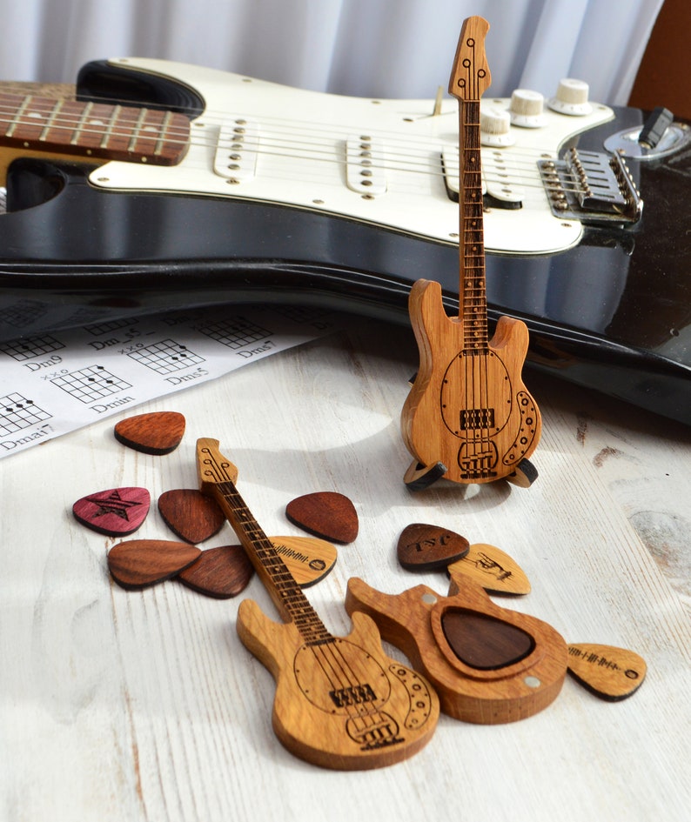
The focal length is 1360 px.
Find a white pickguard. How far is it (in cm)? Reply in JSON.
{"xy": [330, 137], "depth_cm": 69.6}
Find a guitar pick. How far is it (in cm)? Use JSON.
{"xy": [149, 561], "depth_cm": 47.2}
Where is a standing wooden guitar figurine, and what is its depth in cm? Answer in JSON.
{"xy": [457, 350], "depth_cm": 50.4}
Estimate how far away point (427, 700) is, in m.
0.427
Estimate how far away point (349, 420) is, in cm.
57.3
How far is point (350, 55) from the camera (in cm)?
87.2
